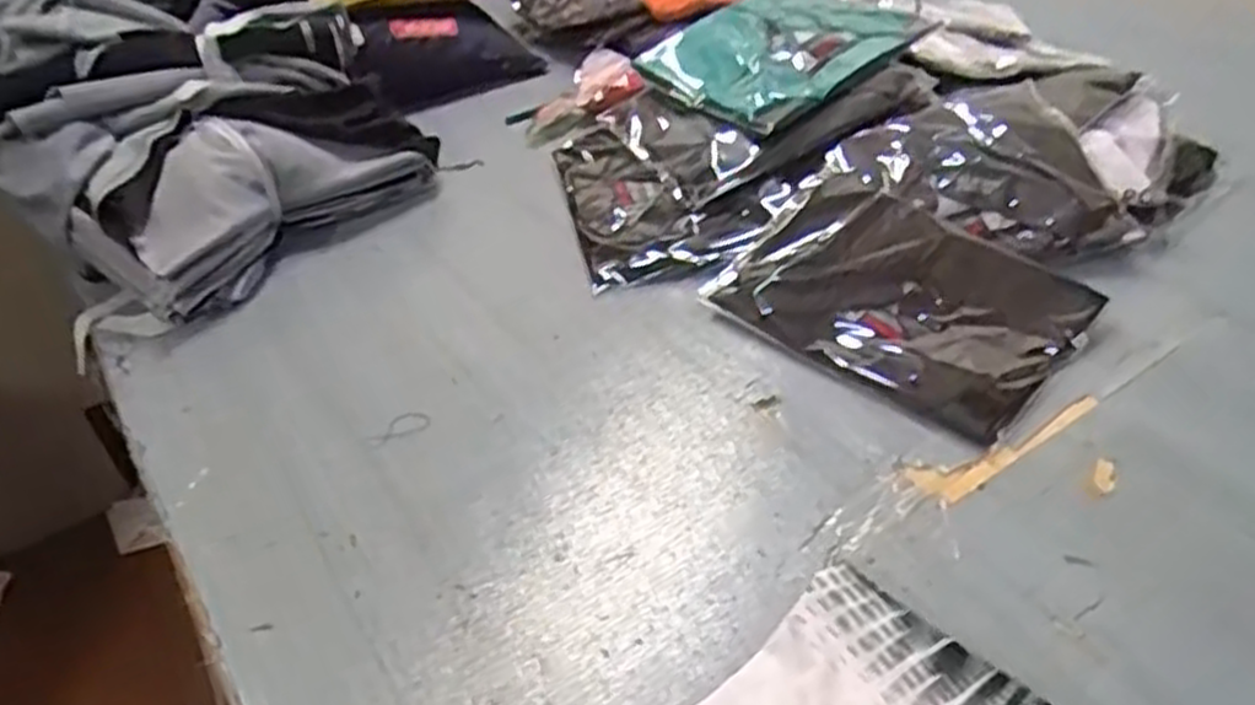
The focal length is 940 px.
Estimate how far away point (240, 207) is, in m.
0.774
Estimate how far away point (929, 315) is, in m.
0.682
